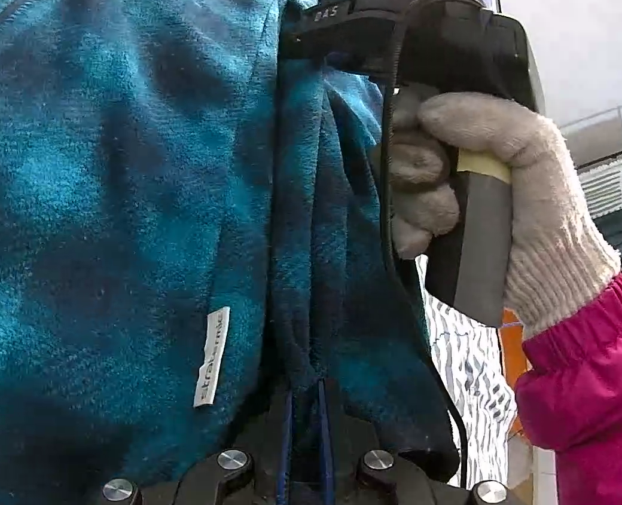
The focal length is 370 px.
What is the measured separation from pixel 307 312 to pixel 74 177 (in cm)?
8.5

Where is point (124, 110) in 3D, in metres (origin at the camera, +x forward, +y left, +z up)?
(0.098, 0.057, 0.046)

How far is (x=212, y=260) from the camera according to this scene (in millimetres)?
114

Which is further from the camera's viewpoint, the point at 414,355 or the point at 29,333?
the point at 414,355

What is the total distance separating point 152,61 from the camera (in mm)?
108

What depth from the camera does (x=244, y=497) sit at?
0.216 ft

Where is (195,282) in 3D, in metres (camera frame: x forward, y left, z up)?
(0.108, 0.035, -0.009)

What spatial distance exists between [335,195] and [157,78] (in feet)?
0.263

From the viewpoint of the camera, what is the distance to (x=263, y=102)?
14.0cm

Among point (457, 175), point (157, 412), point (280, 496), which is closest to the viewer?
point (280, 496)

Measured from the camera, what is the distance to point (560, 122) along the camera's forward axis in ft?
6.516

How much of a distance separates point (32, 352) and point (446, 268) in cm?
14.0

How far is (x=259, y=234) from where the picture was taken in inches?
4.94

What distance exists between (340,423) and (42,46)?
145 mm

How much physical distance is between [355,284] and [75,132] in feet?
0.364

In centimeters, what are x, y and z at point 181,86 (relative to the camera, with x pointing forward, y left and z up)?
(11.6, 4.5, 6.1)

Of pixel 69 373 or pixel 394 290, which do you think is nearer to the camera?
pixel 69 373

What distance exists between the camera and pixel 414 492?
64 millimetres

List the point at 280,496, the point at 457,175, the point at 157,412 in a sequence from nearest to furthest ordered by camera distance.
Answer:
the point at 280,496
the point at 157,412
the point at 457,175

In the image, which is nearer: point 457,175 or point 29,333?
point 29,333

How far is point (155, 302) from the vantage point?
3.89 inches

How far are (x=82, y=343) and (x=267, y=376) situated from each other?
0.204 feet

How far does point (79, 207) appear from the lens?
3.31 inches
